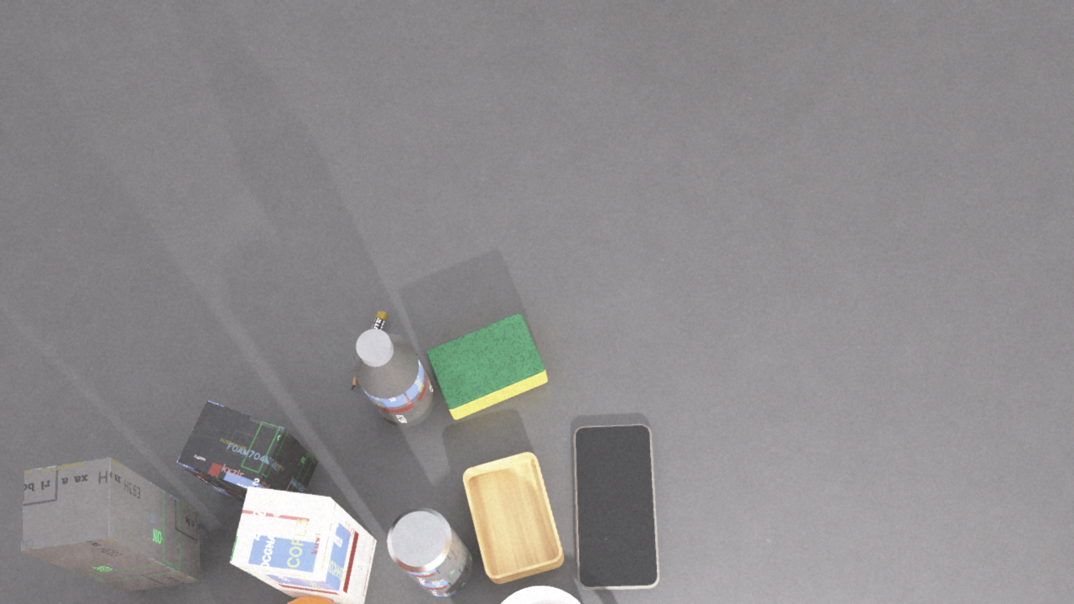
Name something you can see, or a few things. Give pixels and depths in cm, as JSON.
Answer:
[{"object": "box", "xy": [109, 525], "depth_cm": 91.6}, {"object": "can", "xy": [430, 551], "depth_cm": 95.4}]

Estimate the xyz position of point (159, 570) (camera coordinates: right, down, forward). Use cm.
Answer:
(-33.1, 23.5, 103.6)

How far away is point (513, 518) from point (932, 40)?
2.188 ft

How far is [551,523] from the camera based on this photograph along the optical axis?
3.476ft

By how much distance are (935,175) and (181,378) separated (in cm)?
78.0

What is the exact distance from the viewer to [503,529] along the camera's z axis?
108.7 cm

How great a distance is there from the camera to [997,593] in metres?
1.031

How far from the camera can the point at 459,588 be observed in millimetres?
1059

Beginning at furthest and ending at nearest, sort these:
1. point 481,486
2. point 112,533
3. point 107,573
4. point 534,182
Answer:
1. point 534,182
2. point 481,486
3. point 107,573
4. point 112,533

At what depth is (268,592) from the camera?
1087mm

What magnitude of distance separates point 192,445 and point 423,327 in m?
0.257

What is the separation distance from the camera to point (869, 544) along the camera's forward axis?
1.056 m

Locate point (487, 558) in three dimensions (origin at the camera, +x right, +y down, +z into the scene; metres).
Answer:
(-0.045, 0.234, 1.079)

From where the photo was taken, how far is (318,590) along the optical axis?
100.4 centimetres

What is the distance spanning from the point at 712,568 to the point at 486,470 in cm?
22.4

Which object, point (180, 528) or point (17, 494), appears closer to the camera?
point (180, 528)

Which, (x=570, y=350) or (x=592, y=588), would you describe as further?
(x=570, y=350)

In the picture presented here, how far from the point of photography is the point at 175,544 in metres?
1.049
